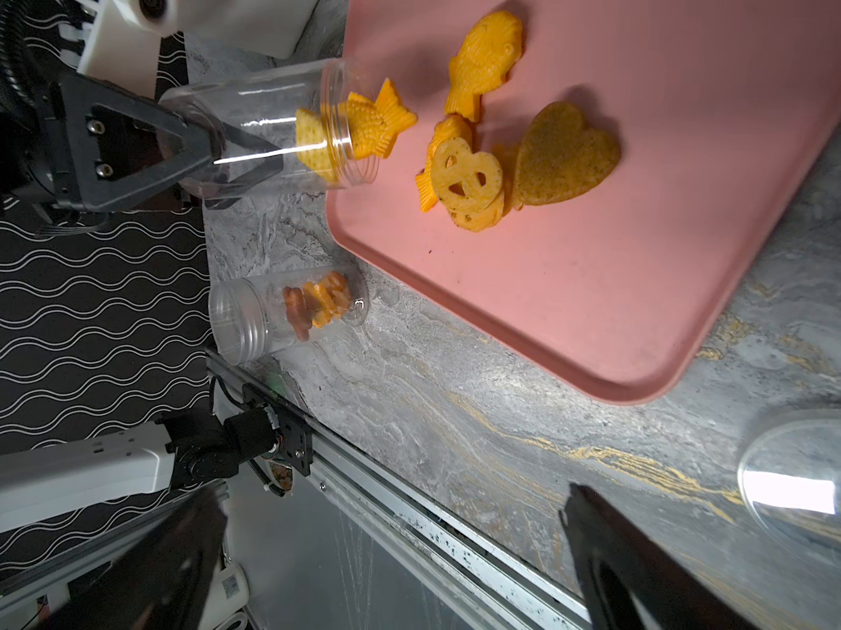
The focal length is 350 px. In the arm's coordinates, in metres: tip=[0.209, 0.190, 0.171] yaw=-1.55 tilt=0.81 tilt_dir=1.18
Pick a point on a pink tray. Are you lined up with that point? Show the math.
Pink tray: pixel (600, 281)
Going straight down, the gripper lands at: (587, 365)
Gap right in the image ≈ 0.003 m
Gap up in the image ≈ 0.048 m
Image right, in the arm's axes = (cos(yaw), sin(yaw)) = (cos(-1.55), sin(-1.55)) = (0.021, -1.000)
Image up, in the arm's axes = (-sin(yaw), cos(yaw)) = (1.000, 0.021)
Move = gap right × image right + gap up × image up = 0.003 × (0.021, -1.000) + 0.048 × (1.000, 0.021) = (0.048, -0.002) m
Target = tip + move = (0.209, 0.190) + (0.048, -0.002) = (0.257, 0.188) m
Length of the move = √(0.048² + (-0.002)²) = 0.048 m
Lined up (within 0.02 m)? 0.048 ≥ 0.02, so no
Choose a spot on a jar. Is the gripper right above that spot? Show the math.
Jar: pixel (270, 311)
Going straight down, the gripper lands at: (587, 365)
Gap right in the image ≈ -0.212 m
Gap up in the image ≈ 0.014 m
Image right, in the arm's axes = (cos(yaw), sin(yaw)) = (cos(-1.55), sin(-1.55)) = (0.021, -1.000)
Image up, in the arm's axes = (-sin(yaw), cos(yaw)) = (1.000, 0.021)
Move = gap right × image right + gap up × image up = -0.212 × (0.021, -1.000) + 0.014 × (1.000, 0.021) = (0.010, 0.212) m
Target = tip + move = (0.209, 0.190) + (0.010, 0.212) = (0.219, 0.402) m
Length of the move = √(0.010² + 0.212²) = 0.212 m
Lined up (within 0.02 m)? 0.212 ≥ 0.02, so no
